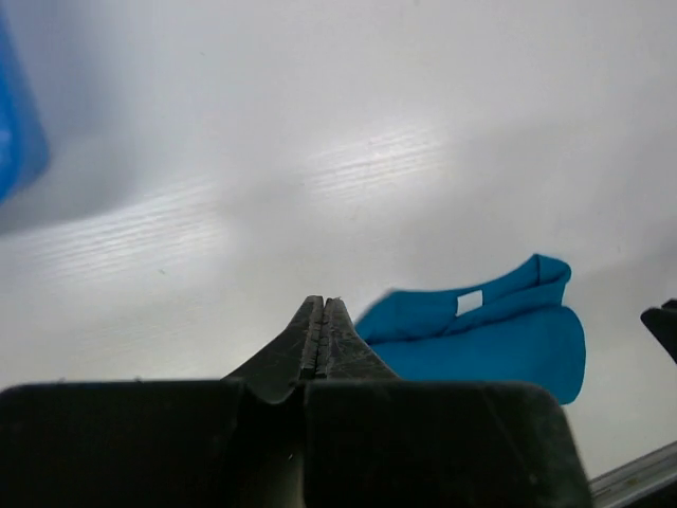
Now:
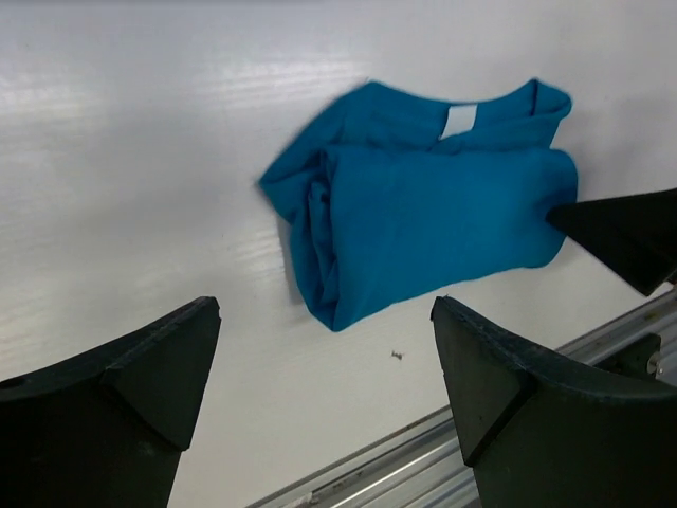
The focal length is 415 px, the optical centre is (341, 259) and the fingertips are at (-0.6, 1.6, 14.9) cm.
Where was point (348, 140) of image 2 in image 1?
[380, 336]
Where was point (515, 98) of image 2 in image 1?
[520, 272]
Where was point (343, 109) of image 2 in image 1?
[374, 316]
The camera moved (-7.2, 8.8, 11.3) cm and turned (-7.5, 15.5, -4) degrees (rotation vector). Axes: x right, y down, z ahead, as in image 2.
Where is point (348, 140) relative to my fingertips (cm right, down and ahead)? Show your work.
Same point in image 1: (380, 336)
Lens distortion: small
With the camera's turn undone = (380, 336) rotated by (7.5, -15.5, 4) degrees = (263, 280)
Disparity in y = 280 - 140 = 140 px
Pixels from centre = 280 - 259 = 21 px
Depth = (focal length * move down - pixels from centre * move ahead) / disparity = (415 * 8.8 - 21 * 11.3) / 140 = (3652 - 237.3) / 140 = 3414.7 / 140 = 24.4 cm
Right of the camera = (x - centre x) * depth / focal length = (348 - 341) * 24.4 / 415 = 0.4 cm
Down from the camera = (y - centre y) * depth / focal length = (140 - 259) * 24.4 / 415 = -7.0 cm
Offset = (right, down, depth) - fingertips = (0.4, -7.0, 24.4) - (-0.6, 1.6, 14.9) = (1.0, -8.6, 9.5) cm
Between the fingers? no
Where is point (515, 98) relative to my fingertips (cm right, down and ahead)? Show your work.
Same point in image 1: (520, 272)
Lens distortion: small
With the camera's turn undone = (520, 272) rotated by (7.5, -15.5, 4) degrees = (399, 226)
Disparity in y = 226 - 98 = 128 px
Pixels from centre = 226 - 259 = -33 px
Depth = (focal length * move down - pixels from centre * move ahead) / disparity = (415 * 8.8 - (-33) * 11.3) / 128 = (3652 - (-372.9)) / 128 = 4024.9 / 128 = 31.4 cm
Right of the camera: about 13.3 cm
Down from the camera: about -12.3 cm
Offset = (right, down, depth) - fingertips = (13.3, -12.3, 31.4) - (-0.6, 1.6, 14.9) = (13.9, -13.9, 16.5) cm
Between the fingers? no
